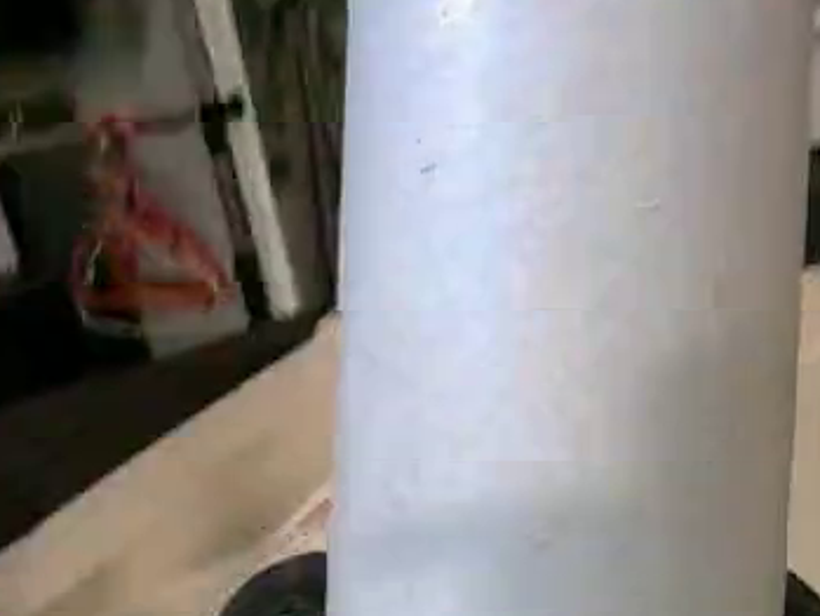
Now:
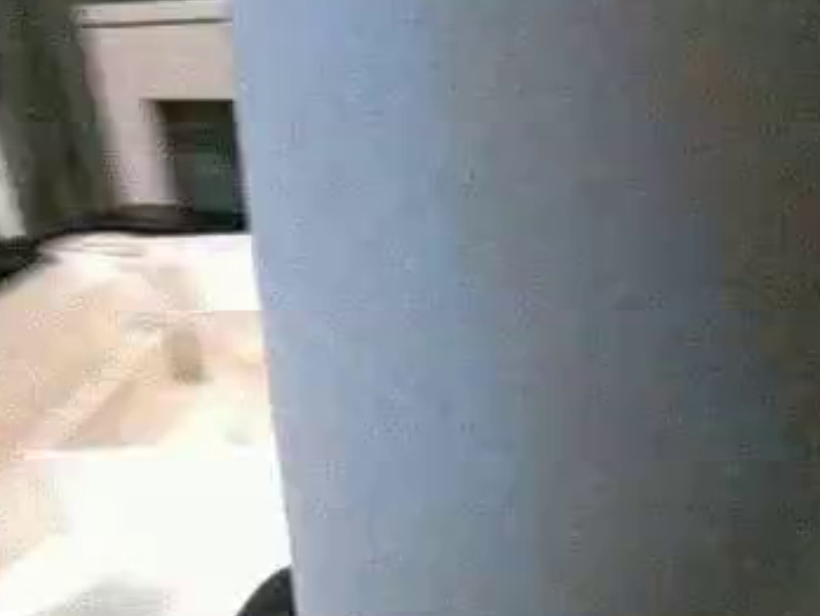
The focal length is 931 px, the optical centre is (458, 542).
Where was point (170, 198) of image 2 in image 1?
hidden
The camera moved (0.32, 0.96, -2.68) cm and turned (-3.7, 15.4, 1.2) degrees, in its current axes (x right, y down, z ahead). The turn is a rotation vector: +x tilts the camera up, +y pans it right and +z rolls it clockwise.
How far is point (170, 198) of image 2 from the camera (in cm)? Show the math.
Match in image 1: hidden, so can't triangulate
Depth by eye ≈ 86.3 cm
